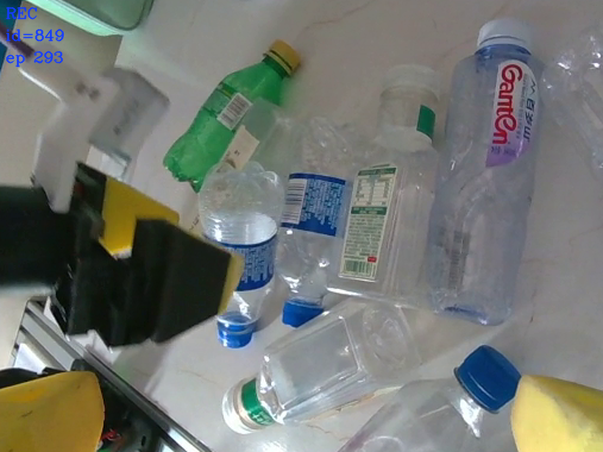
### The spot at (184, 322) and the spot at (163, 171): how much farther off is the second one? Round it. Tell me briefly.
Close to 33 centimetres.

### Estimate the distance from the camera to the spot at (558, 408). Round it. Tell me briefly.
Its depth is about 8 centimetres.

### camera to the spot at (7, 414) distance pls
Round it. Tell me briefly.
About 7 centimetres from the camera.

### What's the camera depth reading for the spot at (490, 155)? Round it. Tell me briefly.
Approximately 26 centimetres.

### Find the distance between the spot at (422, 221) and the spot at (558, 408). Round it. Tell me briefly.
About 21 centimetres.

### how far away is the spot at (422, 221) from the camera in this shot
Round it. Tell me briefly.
It's 28 centimetres away.

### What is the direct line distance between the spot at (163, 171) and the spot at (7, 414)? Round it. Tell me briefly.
Somewhere around 52 centimetres.

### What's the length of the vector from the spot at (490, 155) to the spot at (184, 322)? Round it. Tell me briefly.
Close to 19 centimetres.

